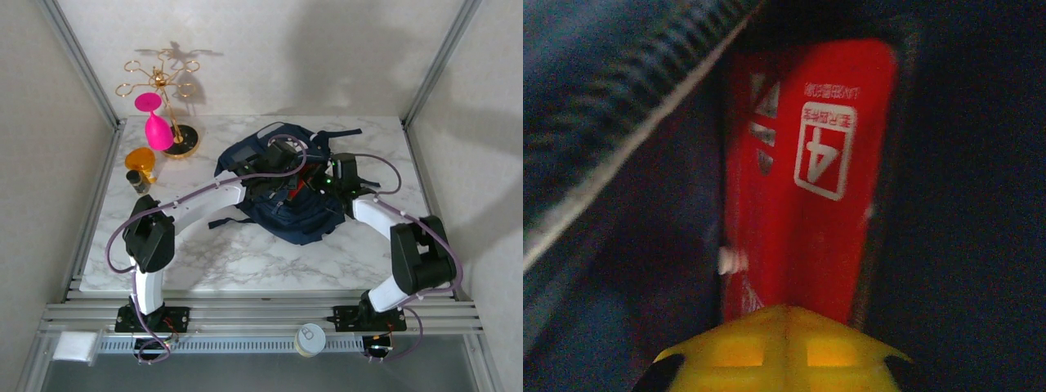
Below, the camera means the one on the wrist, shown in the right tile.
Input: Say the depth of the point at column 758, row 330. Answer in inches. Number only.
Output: 3
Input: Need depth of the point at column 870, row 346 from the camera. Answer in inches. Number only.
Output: 3
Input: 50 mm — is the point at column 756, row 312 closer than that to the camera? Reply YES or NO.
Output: NO
